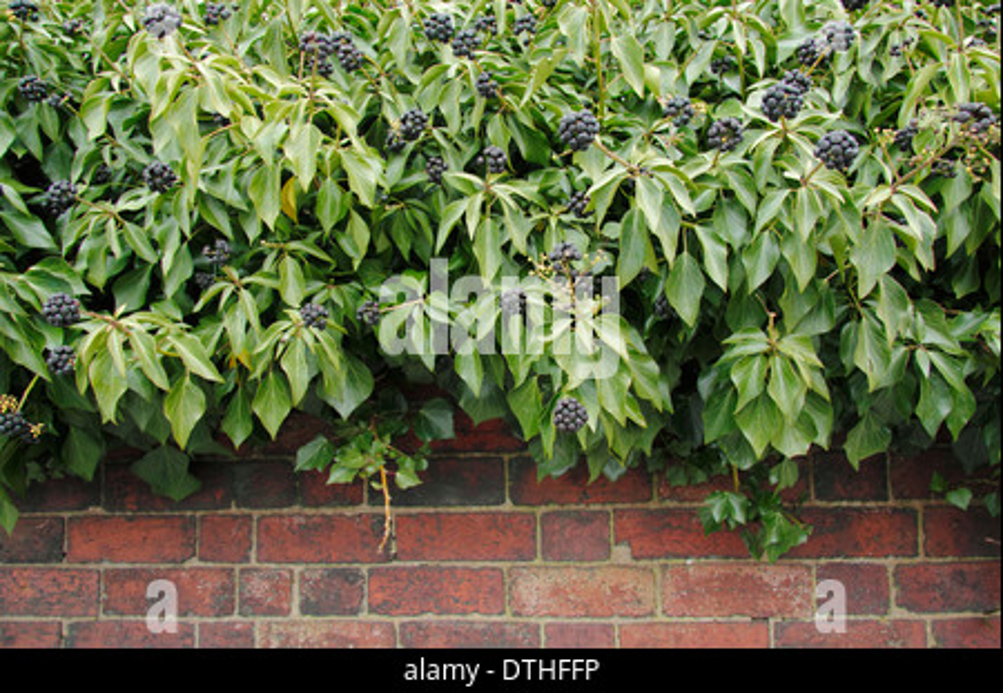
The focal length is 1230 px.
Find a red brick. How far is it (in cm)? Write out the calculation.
Location: (852, 636)
Edges: (774, 636), (926, 633)
Apparent size = sqrt((926 - 774)^2 + (636 - 633)^2) = 152 px
Real size ≈ 22.5 cm
Distance = focal length * real size / apparent size = 1230 * 22.5 / 152 = 182.1 cm
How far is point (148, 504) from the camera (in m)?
1.886
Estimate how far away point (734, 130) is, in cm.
158.2
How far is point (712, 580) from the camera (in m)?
1.832
